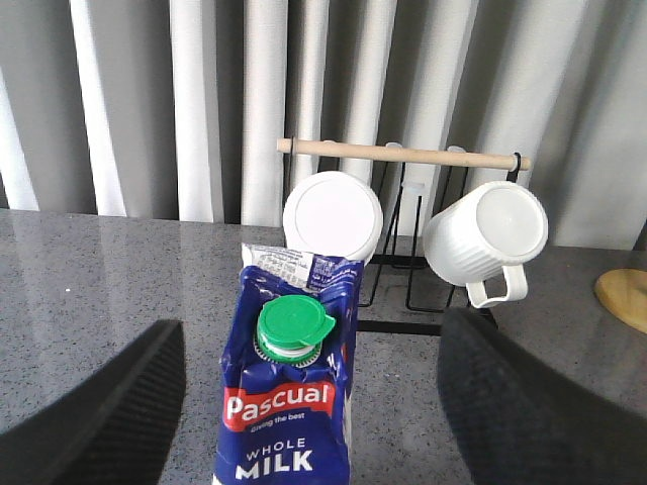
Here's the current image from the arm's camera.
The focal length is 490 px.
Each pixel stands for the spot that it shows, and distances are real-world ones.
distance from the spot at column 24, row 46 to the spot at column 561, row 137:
654 millimetres
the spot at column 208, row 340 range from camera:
475 millimetres
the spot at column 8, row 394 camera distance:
403 millimetres
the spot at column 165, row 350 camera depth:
97 millimetres
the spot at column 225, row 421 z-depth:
216 millimetres
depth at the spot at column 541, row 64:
555 millimetres
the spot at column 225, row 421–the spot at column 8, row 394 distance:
288 millimetres
